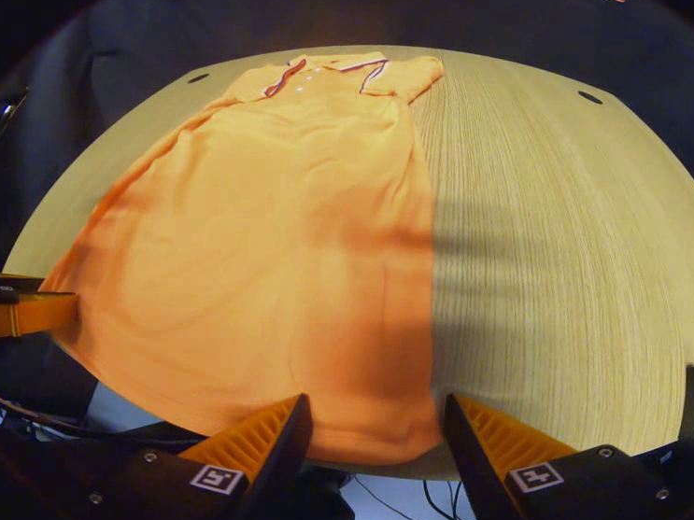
How far back from the lens is the table @ (585, 252) in cm? A rough figure will do. Leave out the unit.

16

How far back from the lens is point (587, 255) in cm? A rough figure will do. Leave out the unit.

16

How far back from the lens is point (350, 396) in cm? A rough figure will do. Leave out the unit.

13

How far back from the lens is point (296, 74) in cm? A rough figure will do. Leave out the unit.

36

